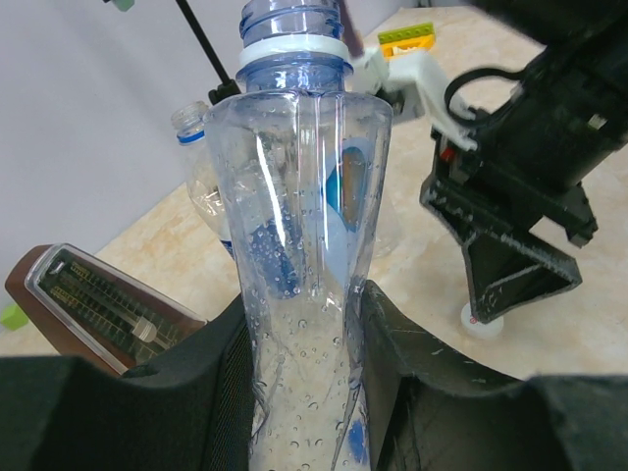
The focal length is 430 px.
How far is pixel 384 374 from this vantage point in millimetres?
101

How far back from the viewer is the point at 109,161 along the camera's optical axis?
0.63m

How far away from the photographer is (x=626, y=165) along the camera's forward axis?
1.309 feet

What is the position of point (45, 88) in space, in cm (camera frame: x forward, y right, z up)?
(54.8, -35.2, 19.2)

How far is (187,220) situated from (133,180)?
12.1 cm

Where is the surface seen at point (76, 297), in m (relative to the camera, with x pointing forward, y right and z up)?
(0.288, -0.163, -0.043)

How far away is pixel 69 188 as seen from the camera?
60.6cm

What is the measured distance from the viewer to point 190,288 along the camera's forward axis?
1.693 ft

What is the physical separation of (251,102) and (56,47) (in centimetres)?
58.4

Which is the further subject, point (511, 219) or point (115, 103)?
point (115, 103)

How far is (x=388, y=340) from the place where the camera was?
9.6 cm

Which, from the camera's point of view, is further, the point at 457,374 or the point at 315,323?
the point at 315,323

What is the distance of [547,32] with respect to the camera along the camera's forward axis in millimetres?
176

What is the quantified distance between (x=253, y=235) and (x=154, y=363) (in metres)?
0.04

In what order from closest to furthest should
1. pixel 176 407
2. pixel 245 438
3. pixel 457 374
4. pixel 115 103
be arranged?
pixel 176 407 → pixel 457 374 → pixel 245 438 → pixel 115 103

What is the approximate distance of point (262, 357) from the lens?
0.359ft

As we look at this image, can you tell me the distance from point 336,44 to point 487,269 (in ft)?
0.64

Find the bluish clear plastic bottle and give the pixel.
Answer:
[301,177]
